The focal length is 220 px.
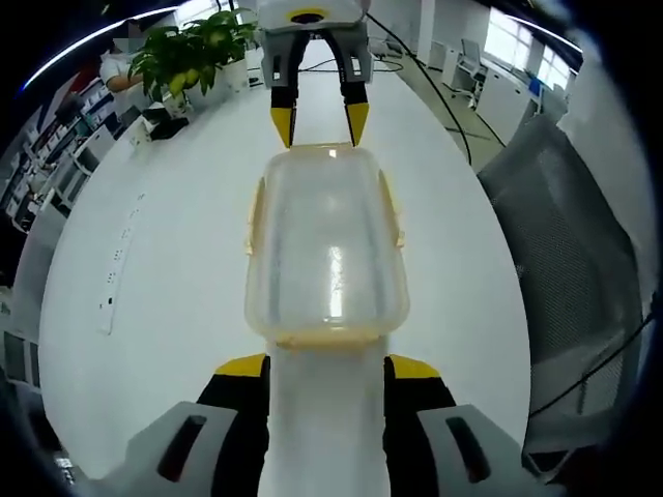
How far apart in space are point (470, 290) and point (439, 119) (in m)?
2.31

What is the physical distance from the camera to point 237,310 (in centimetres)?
20.6

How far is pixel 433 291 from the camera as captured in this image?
0.679 ft

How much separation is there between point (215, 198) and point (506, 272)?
1.327 feet

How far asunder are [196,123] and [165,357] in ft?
1.72

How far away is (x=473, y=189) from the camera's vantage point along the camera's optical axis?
26.8cm

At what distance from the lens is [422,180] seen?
27.5cm

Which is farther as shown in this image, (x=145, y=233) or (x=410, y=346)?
(x=145, y=233)

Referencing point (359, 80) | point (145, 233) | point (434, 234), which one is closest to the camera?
point (359, 80)

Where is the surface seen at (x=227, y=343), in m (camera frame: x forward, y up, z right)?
(0.191, -0.087, -0.100)

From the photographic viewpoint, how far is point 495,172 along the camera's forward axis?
9.80 inches

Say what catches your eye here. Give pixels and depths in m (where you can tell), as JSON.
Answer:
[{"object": "clear plastic food container", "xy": [325, 246]}, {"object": "white table", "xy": [177, 250], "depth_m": 0.241}]

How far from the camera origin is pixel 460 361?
0.17 m

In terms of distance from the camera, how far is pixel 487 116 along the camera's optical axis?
5.382 ft

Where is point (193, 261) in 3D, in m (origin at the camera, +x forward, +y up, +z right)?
(0.233, -0.006, -0.164)

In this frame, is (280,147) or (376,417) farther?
(280,147)

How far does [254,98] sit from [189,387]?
603mm

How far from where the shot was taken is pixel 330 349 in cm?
18.7
